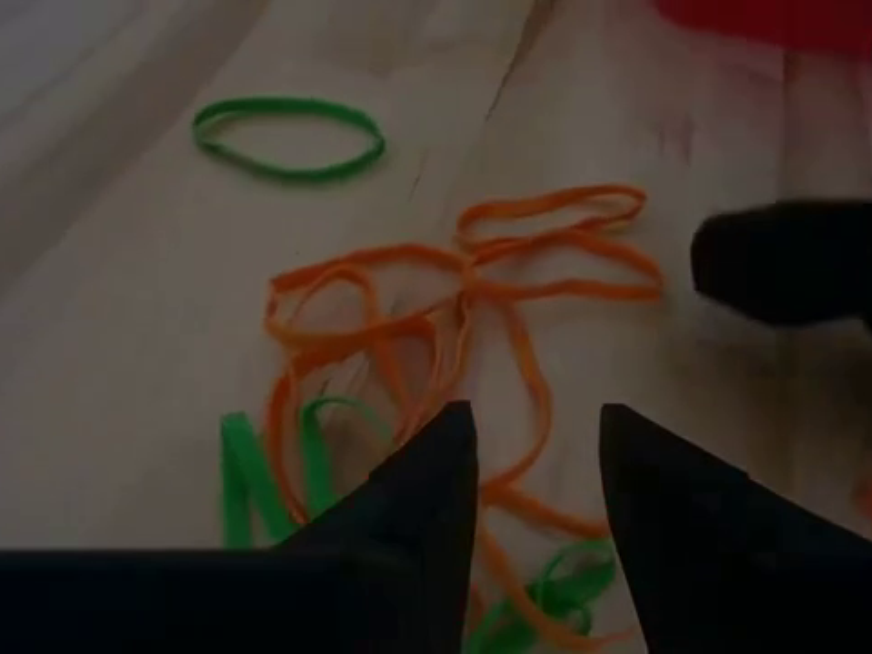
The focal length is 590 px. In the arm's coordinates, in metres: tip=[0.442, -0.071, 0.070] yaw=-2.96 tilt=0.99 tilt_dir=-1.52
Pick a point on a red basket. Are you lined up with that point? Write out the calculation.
Red basket: pixel (825, 26)
Spot straight below the gripper: (480, 539)
Offset right in the image ≈ 0.182 m
Offset up in the image ≈ 0.278 m
Image right, in the arm's axes = (cos(yaw), sin(yaw)) = (cos(-2.96), sin(-2.96)) = (-0.984, -0.181)
Image up, in the arm's axes = (-sin(yaw), cos(yaw)) = (0.181, -0.984)
Move = offset right × image right + offset up × image up = 0.182 × (-0.984, -0.181) + 0.278 × (0.181, -0.984) = (-0.129, -0.306) m
Goal = tip + move = (0.442, -0.071) + (-0.129, -0.306) = (0.313, -0.377) m
Length of the move = √((-0.129)² + (-0.306)²) = 0.332 m
Lined up (within 0.02 m)? 0.332 ≥ 0.02, so no
